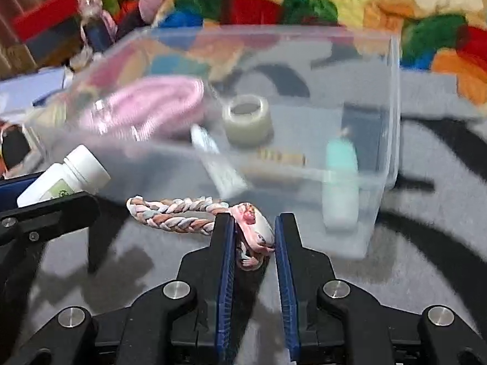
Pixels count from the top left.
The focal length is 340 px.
[request] Scanning the image from left to right, is the tape roll passed before the bottle at <65, 175>?
[reply] No
[request] If we want the bottle at <65, 175> and the tape roll less likely to touch, which way should the bottle at <65, 175> be nudged sideways in the picture, left or right?
[reply] Left
[request] Which side should I shove the bin at <395, 84> from, right or left, so it slides out of the frame across the more distant side edge?
[reply] Right
[request] If the arm drove the camera straight at either of the tube or the tape roll at the same speed, which would leave less time to stop before impact?
[reply] The tube
[request] To centre the bin at <395, 84> in the next shot, should the wrist yaw left or right?
[reply] Right
